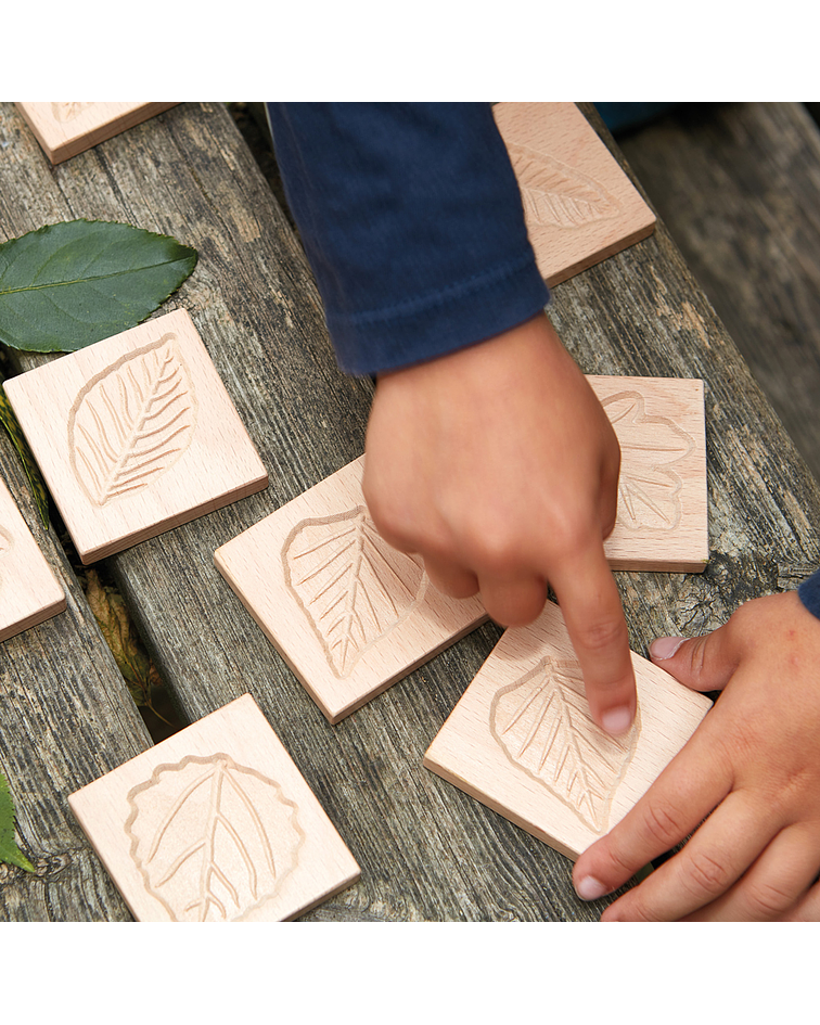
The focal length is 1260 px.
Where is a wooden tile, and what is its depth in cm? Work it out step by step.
Location: (216, 827)
Edge pixels: (68, 798), (353, 857)
Apparent size = √((353 - 68)² + (857 - 798)²) = 291 px
Real size ≈ 9.6 cm
Distance = focal length · real size / apparent size = 1260 · 9.6 / 291 = 41.6 cm
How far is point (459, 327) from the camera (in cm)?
39.2
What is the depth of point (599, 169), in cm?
49.7
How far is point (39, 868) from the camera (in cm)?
41.6
